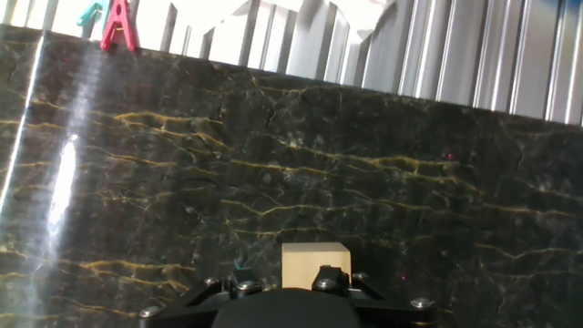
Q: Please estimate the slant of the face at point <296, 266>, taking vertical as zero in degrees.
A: 87 degrees
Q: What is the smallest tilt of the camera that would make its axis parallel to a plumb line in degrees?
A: 5 degrees
